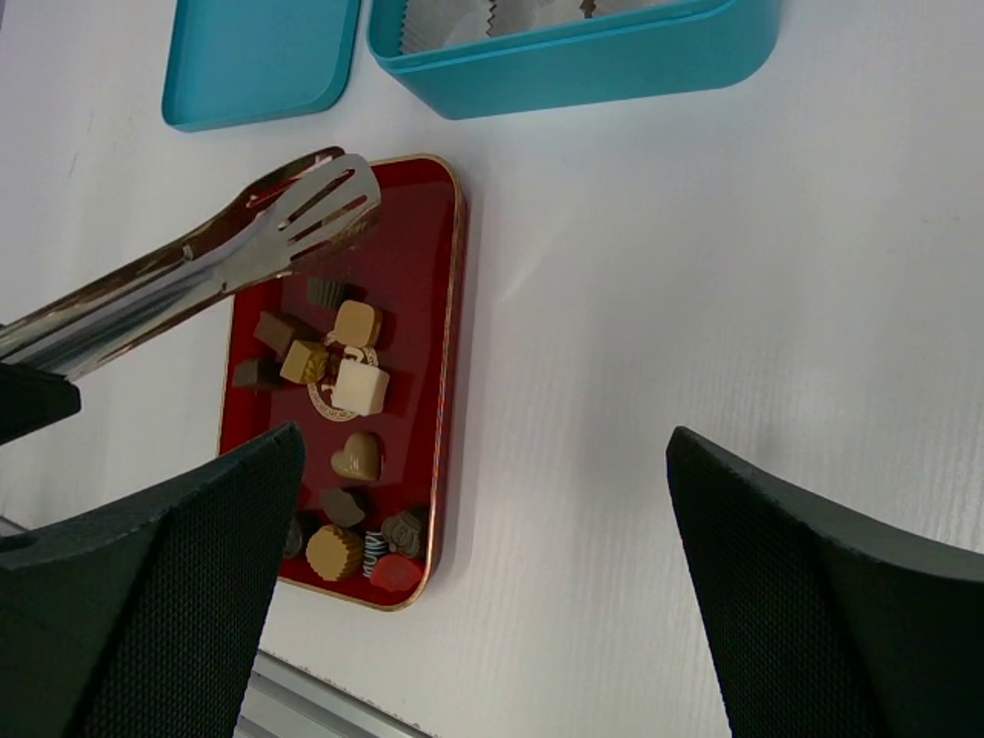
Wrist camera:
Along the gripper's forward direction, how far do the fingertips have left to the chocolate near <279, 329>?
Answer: 168 millimetres
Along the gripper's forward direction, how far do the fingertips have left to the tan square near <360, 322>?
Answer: 155 millimetres
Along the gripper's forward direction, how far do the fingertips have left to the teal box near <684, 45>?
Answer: 171 millimetres
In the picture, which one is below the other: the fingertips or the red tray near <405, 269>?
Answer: the fingertips
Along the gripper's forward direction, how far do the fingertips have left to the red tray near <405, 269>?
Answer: 179 millimetres
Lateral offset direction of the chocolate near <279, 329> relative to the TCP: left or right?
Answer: left
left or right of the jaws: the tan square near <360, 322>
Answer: left
